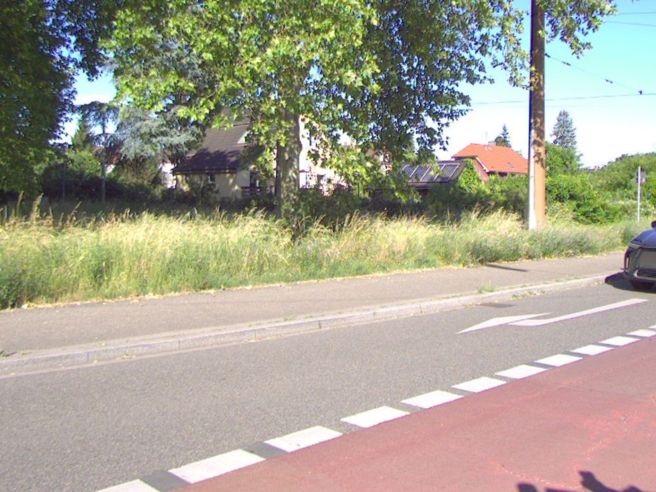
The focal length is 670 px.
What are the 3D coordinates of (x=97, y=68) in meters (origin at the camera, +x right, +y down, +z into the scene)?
(-9.24, -6.84, 25.89)

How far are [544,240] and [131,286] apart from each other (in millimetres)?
11140

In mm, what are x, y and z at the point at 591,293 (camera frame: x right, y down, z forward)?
(4446, 756, 11703)

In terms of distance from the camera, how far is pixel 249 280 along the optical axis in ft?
35.0

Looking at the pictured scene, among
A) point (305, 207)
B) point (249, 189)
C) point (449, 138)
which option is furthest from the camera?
point (249, 189)

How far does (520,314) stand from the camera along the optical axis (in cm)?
940

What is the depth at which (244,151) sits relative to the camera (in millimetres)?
21700

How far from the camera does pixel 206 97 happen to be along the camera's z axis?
1239cm

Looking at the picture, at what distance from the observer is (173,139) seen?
47.5 m

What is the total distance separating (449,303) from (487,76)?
23.0 ft

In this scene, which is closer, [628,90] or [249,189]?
[628,90]

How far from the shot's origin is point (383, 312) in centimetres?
925

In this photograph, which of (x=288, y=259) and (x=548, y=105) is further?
(x=548, y=105)

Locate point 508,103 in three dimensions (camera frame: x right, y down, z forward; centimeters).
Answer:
(781, -601, 2927)

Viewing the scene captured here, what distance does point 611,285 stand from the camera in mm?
12865

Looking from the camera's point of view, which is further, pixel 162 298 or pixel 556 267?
pixel 556 267

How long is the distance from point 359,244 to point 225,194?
27.6 m

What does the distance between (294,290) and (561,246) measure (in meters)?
9.64

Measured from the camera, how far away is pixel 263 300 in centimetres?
940

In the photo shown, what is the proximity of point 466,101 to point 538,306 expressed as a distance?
8.86 m

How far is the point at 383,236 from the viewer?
1486 centimetres

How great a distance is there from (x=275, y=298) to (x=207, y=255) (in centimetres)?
141

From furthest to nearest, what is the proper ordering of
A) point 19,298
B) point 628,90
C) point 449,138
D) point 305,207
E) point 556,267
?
point 628,90 → point 449,138 → point 305,207 → point 556,267 → point 19,298
